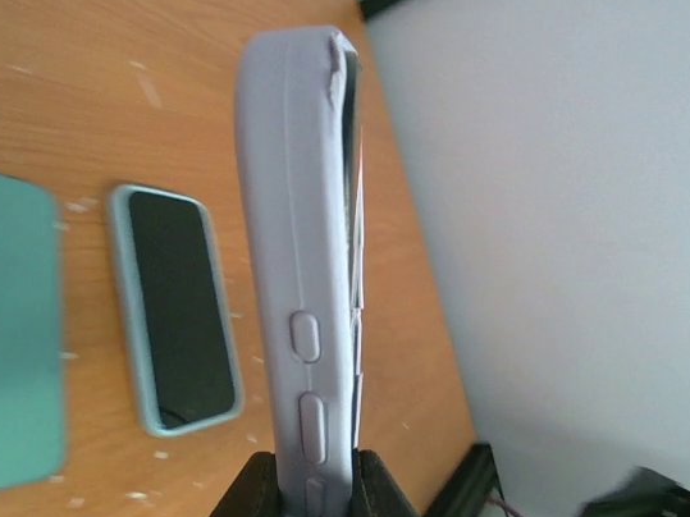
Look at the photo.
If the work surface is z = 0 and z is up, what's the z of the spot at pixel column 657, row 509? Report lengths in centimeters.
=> around 23.0 centimetres
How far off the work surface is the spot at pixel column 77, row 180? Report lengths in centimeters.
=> around 0.0 centimetres
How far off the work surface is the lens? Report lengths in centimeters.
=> around 24.5 centimetres
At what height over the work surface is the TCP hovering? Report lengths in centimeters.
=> around 18.7 centimetres
